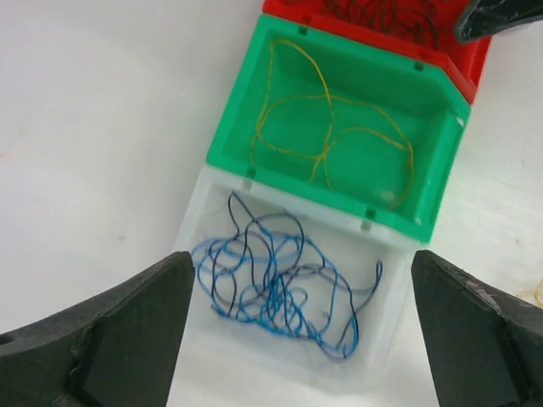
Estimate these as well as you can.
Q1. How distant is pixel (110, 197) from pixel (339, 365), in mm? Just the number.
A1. 250

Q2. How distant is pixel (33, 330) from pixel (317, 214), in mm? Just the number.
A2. 220

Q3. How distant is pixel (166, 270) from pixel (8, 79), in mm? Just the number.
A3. 390

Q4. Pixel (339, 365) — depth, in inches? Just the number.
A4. 13

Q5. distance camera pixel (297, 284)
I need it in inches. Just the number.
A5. 14

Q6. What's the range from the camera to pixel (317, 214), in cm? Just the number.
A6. 29

